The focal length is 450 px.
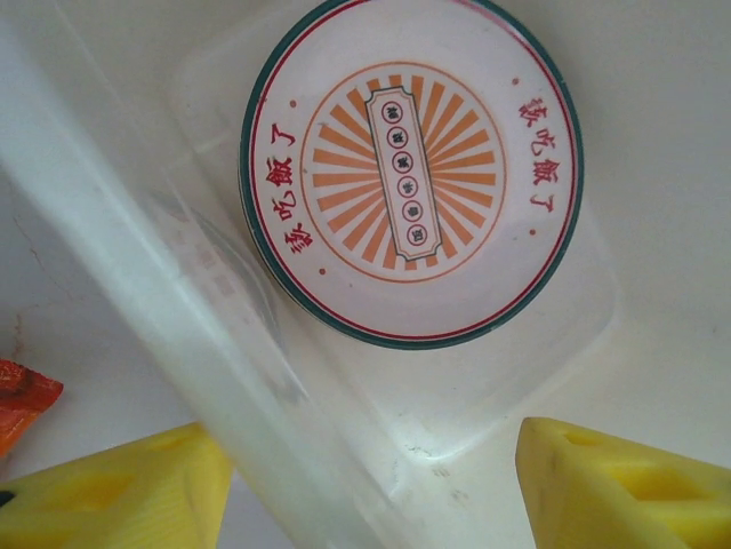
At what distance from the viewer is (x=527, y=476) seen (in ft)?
0.294

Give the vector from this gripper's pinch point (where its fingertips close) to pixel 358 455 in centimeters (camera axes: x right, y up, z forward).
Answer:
(-0.6, -7.5, 17.8)

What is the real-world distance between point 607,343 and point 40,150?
1.070ft

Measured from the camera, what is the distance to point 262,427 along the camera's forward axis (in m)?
0.081

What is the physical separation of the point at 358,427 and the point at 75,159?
0.232 m

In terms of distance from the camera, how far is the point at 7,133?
67 mm

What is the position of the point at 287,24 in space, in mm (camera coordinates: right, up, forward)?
(-43, 135, 241)

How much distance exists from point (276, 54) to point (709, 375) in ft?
0.933

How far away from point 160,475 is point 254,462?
0.017 m

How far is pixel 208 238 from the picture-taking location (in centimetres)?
24.1

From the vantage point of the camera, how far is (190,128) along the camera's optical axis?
0.770ft

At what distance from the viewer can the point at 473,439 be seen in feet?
0.949

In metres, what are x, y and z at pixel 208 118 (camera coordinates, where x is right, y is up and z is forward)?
(-0.083, 0.082, 0.236)

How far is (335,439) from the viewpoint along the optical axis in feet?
0.878

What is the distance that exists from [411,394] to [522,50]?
0.202m

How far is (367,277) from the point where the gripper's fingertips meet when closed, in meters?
0.141

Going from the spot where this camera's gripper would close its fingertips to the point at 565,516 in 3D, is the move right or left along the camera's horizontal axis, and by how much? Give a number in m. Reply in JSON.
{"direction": "right", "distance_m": 0.031}

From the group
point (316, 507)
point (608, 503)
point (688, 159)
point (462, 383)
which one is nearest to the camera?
point (608, 503)

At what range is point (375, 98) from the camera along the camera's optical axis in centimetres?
22.5

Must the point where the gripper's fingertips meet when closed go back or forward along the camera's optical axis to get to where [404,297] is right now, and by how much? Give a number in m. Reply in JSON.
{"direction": "forward", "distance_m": 0.142}

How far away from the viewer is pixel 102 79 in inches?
8.80

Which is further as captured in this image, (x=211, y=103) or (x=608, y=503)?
(x=211, y=103)

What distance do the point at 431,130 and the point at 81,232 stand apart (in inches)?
7.61

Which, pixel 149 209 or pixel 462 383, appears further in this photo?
pixel 462 383

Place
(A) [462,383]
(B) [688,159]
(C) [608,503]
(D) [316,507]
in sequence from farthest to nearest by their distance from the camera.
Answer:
(A) [462,383]
(B) [688,159]
(D) [316,507]
(C) [608,503]

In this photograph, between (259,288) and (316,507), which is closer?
(316,507)

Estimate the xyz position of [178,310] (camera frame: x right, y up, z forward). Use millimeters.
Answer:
(-32, -6, 76)
